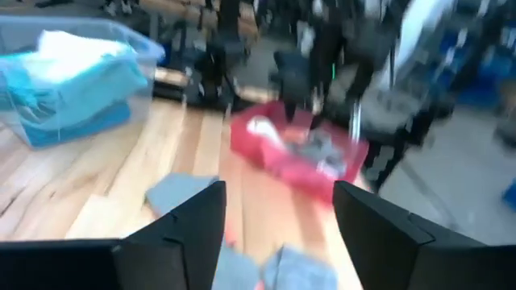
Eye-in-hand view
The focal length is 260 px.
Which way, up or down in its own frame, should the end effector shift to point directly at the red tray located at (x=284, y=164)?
down
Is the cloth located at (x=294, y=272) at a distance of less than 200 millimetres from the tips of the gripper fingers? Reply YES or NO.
NO
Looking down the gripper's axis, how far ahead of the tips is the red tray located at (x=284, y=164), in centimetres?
34.5 centimetres
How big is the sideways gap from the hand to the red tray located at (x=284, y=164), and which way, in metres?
right: 0.033 metres
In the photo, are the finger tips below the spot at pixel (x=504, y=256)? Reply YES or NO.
NO
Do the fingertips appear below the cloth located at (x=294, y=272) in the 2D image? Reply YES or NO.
NO
